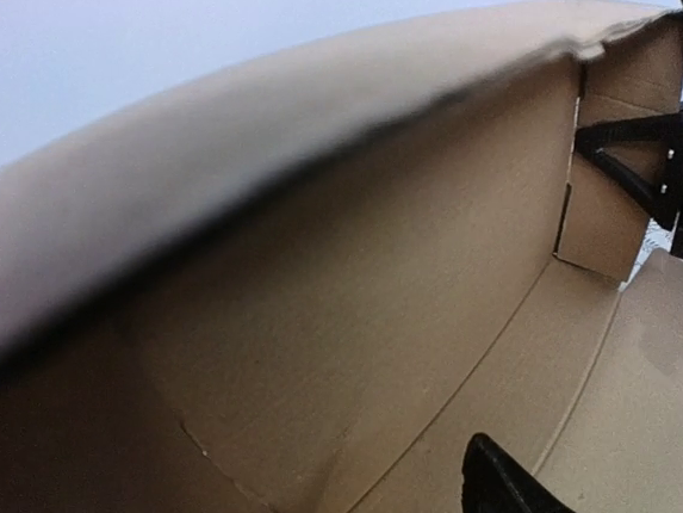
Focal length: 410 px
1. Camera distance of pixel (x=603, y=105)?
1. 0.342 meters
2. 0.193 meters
2
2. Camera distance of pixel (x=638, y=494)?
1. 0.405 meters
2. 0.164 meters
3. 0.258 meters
2
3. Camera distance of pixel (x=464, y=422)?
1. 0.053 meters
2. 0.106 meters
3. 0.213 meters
3
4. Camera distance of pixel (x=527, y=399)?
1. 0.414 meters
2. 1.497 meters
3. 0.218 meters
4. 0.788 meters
3
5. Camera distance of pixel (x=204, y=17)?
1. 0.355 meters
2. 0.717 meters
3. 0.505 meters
1
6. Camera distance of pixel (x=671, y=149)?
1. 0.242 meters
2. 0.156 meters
2
